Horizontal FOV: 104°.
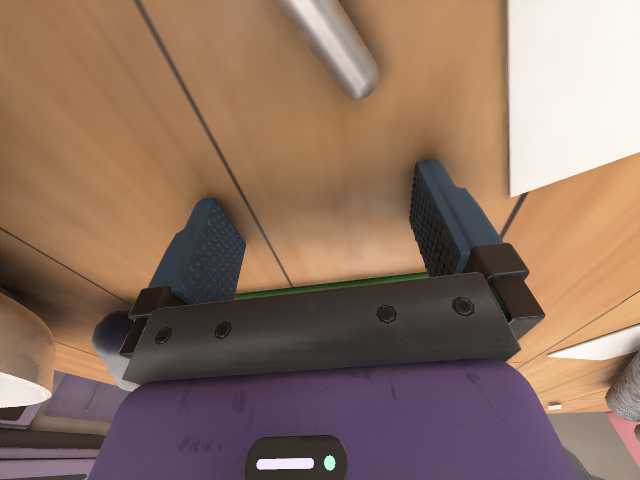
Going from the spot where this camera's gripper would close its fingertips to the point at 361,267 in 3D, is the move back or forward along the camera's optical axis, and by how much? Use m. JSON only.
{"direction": "forward", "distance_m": 0.043}

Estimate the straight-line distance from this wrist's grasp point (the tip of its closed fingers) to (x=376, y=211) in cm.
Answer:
3.2

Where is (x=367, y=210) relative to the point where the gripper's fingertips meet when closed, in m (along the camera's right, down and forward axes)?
(0.026, 0.000, 0.003)

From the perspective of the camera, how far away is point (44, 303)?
20.5cm

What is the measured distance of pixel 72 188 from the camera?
4.68 inches

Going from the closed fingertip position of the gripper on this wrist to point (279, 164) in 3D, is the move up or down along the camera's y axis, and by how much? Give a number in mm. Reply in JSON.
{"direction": "up", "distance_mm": 18}

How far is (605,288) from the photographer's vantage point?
0.665 feet

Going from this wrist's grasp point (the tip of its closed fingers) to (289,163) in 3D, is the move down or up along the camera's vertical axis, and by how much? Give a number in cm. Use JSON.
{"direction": "up", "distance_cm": 1.8}

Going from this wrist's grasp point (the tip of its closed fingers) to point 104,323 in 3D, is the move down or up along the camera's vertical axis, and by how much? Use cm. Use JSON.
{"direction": "down", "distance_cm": 7.8}

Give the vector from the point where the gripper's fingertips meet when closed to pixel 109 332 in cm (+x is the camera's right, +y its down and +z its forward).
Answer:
(-15.2, 8.3, 5.1)

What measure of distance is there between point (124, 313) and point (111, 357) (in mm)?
32

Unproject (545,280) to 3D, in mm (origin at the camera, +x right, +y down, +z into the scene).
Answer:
(173, 31, 192)

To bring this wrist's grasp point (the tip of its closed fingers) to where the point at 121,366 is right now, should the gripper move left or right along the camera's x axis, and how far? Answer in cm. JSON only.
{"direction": "left", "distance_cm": 16.4}

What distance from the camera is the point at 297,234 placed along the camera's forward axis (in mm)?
146

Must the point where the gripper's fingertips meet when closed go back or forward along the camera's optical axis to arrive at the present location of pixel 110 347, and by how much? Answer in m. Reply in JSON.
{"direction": "forward", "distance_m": 0.050}

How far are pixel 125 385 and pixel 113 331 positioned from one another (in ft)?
0.466

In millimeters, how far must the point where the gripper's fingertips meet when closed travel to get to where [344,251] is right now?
41

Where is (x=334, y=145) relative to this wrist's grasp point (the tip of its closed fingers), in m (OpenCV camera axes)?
(0.007, -0.024, -0.026)

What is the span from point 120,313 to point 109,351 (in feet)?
0.088

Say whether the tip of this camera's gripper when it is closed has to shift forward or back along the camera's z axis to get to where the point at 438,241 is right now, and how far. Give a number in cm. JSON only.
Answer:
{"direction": "back", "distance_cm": 3.7}
